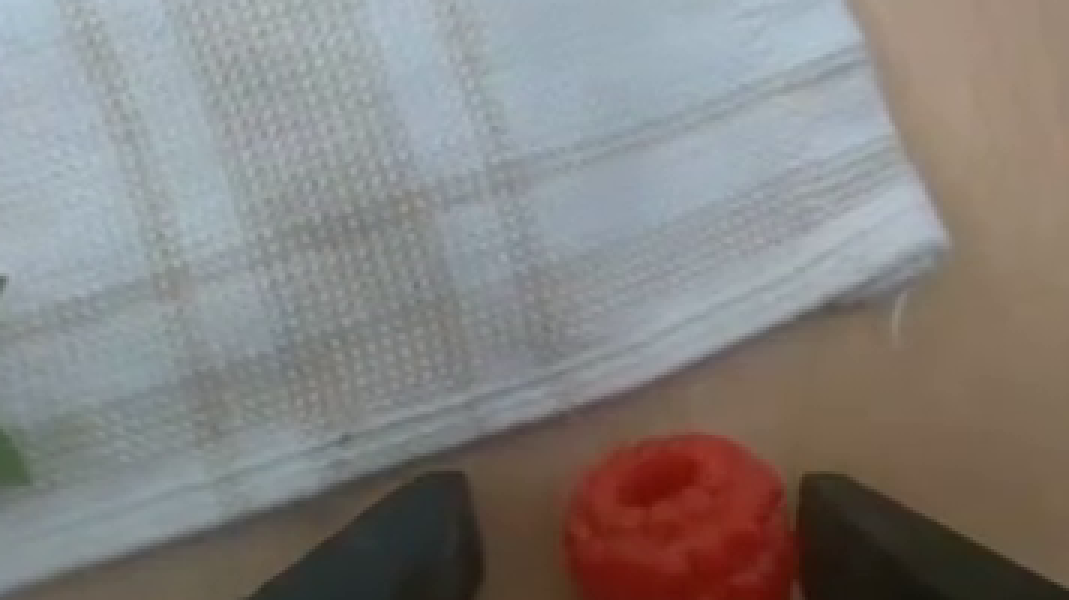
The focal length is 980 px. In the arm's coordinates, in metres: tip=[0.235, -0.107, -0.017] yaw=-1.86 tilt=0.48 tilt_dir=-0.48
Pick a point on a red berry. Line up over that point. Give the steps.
Red berry: pixel (680, 544)
Going straight down, the gripper lands at: (611, 539)
Error right in the picture ~ 0.004 m
Error up in the picture ~ 0.000 m
Picture right, in the arm's axes = (cos(yaw), sin(yaw)) = (cos(-1.86), sin(-1.86)) = (-0.285, -0.958)
Picture up, in the arm's axes = (-sin(yaw), cos(yaw)) = (0.958, -0.285)
Move = error right * picture right + error up * picture up = 0.004 * (-0.285, -0.958) + 0.000 * (0.958, -0.285) = (-0.001, -0.004) m
New position = tip + move = (0.235, -0.107) + (-0.001, -0.004) = (0.234, -0.111) m
Distance to move = sqrt((-0.001)**2 + (-0.004)**2) = 0.004 m
Lined up before moving (within 0.02 m)? 0.004 < 0.02, so yes
